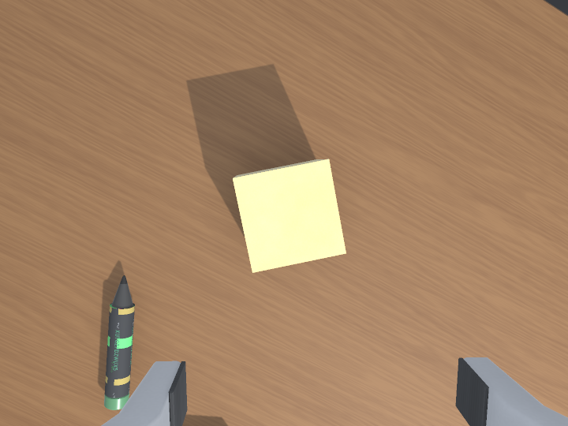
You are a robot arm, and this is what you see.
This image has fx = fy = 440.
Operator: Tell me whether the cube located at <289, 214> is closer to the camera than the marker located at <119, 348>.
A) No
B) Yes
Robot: B
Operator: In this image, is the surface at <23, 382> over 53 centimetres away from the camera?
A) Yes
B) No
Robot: B
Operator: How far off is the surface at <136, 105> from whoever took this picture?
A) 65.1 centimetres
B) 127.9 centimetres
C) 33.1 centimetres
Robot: C
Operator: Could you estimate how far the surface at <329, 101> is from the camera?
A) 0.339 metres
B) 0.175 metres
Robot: A
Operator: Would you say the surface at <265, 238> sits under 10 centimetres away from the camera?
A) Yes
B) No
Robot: B
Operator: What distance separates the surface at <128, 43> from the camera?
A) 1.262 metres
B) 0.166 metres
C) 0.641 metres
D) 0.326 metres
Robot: D
